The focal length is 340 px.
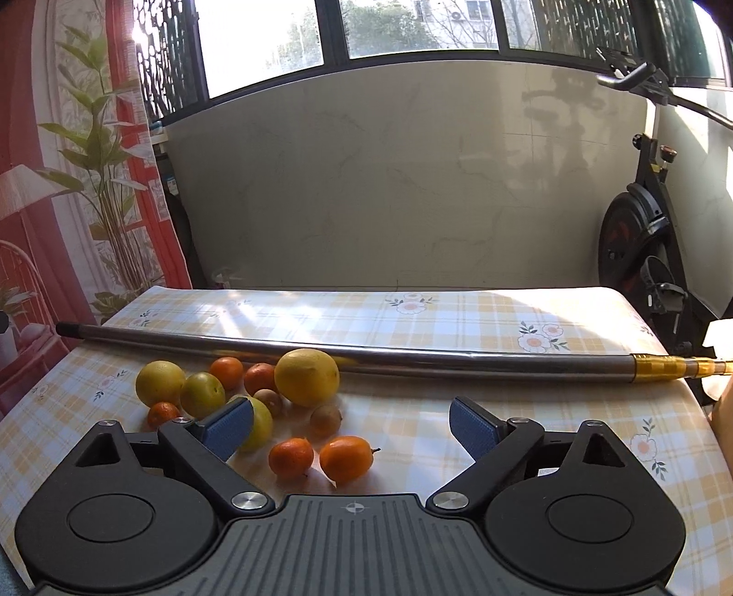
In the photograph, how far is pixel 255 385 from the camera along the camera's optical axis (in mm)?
367

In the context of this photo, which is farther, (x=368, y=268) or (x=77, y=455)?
(x=368, y=268)

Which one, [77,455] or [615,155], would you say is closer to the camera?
[77,455]

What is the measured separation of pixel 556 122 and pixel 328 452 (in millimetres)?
1604

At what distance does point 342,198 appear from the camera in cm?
161.6

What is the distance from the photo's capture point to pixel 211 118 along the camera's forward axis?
5.035 ft

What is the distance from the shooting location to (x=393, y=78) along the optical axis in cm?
124.1

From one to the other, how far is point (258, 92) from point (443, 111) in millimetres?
922

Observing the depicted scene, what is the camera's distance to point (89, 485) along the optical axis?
1.94 inches

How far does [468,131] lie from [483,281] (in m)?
0.745

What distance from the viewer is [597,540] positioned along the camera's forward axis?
0.038 m

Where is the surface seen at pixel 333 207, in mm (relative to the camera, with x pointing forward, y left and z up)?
(1653, 89, 566)

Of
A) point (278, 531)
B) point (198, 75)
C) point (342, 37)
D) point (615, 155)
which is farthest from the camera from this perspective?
point (198, 75)

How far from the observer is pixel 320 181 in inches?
62.88

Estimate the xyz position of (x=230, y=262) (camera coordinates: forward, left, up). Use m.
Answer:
(1.983, 0.737, 0.358)

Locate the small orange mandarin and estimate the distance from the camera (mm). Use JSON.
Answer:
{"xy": [290, 457], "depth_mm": 264}

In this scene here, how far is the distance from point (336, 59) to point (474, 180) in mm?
930

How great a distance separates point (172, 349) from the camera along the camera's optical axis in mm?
472
